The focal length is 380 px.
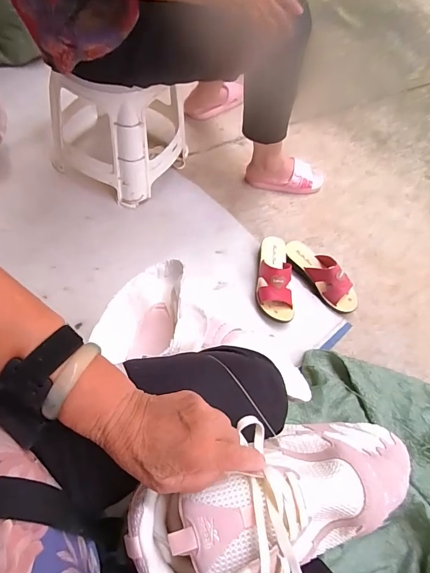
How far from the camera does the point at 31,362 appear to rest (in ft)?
0.85

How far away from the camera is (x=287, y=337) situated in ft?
2.92

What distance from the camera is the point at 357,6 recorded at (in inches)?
72.61

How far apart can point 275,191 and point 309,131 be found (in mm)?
297

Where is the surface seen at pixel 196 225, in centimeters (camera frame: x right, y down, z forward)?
(-5.0, -15.9, 100.8)

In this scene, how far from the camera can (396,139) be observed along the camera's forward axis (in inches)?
53.13

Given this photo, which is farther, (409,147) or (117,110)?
(409,147)

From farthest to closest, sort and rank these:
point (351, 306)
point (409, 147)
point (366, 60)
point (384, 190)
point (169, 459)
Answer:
point (366, 60), point (409, 147), point (384, 190), point (351, 306), point (169, 459)

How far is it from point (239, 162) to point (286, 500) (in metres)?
1.02

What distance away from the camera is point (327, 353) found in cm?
87.5

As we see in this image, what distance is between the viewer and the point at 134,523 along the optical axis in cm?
28.7

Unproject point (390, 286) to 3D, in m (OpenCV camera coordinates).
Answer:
(0.468, 0.003, 1.035)

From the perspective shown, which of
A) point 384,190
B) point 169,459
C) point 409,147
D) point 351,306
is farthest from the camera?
point 409,147

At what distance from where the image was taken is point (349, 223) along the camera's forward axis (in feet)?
3.67

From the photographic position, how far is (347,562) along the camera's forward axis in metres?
0.68

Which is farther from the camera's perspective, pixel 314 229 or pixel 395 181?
pixel 395 181

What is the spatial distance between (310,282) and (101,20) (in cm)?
68.1

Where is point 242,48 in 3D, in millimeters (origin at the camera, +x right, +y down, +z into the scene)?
(48, -432, 727)

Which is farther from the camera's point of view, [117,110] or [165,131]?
[165,131]

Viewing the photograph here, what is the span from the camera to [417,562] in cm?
68.8

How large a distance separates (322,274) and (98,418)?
76.8 centimetres

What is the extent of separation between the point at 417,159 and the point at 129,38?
40.33 inches

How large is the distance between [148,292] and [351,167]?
930mm
